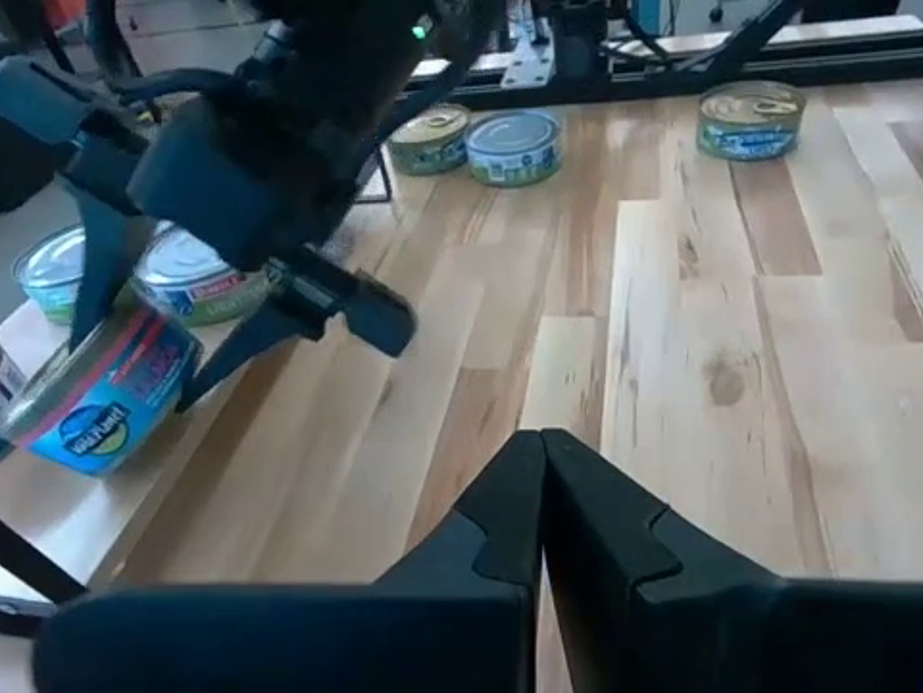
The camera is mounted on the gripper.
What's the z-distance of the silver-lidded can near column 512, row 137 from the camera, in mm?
~538 mm
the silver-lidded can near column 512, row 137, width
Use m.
~0.08 m
